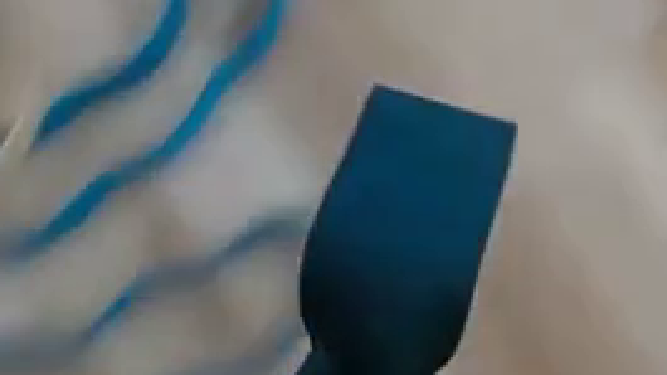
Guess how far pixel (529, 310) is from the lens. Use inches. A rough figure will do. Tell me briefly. The distance from the camera to pixel (529, 310) is 10 in.
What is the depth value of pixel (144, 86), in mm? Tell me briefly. Pixel (144, 86) has a depth from the camera of 275 mm.
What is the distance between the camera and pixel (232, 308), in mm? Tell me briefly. From the viewpoint of this photo, pixel (232, 308) is 264 mm away.
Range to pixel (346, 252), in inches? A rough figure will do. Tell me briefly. The distance between the lens and pixel (346, 252) is 4 in.
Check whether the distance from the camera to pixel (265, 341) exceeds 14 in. No.
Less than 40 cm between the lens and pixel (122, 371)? Yes.
